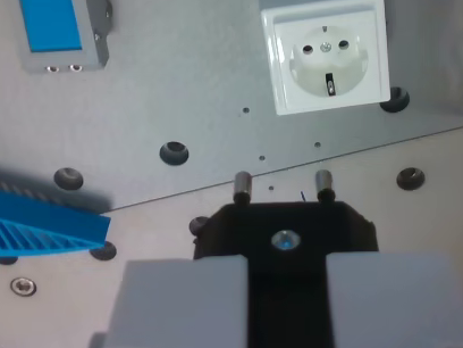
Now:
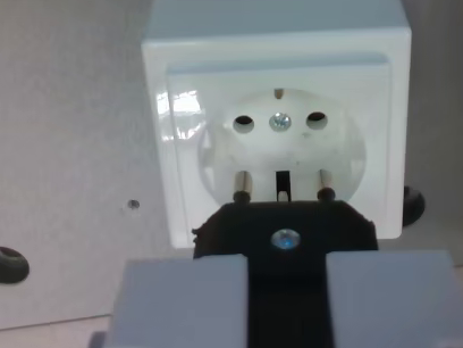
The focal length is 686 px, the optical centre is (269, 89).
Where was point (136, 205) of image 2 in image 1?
[248, 110]
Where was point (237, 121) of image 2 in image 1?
[304, 49]
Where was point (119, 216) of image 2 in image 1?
[239, 117]
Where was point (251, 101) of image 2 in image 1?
[311, 35]
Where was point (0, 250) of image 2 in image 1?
[173, 144]
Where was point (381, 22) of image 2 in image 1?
out of view
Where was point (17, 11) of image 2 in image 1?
[185, 6]
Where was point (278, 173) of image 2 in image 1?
[327, 74]
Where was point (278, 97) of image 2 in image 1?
[324, 30]
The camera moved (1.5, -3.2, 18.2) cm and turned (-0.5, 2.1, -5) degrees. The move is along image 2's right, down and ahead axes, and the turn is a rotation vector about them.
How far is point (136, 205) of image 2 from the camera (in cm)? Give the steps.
Match in image 1: (248, 110)
Lens distortion: small
With the camera's turn undone = (248, 110) rotated by (0.5, -2.1, 5) degrees = (221, 101)
Disparity in y = 101 - 205 = -104 px
Pixels from centre = 101 - 89 = 12 px
Depth = (focal length · move down - pixels from centre · move ahead) / disparity = (686 · (-3.2) - 12 · 18.2) / (-104) = (-2195.2 - 218.4) / (-104) = -2413.6 / (-104) = 23.2 cm
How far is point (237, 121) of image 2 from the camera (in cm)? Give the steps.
Match in image 1: (304, 49)
Lens distortion: small
With the camera's turn undone = (304, 49) rotated by (0.5, -2.1, 5) degrees = (282, 45)
Disparity in y = 45 - 121 = -76 px
Pixels from centre = 45 - 89 = -44 px
Depth = (focal length · move down - pixels from centre · move ahead) / disparity = (686 · (-3.2) - (-44) · 18.2) / (-76) = (-2195.2 - (-800.8)) / (-76) = -1394.4 / (-76) = 18.3 cm
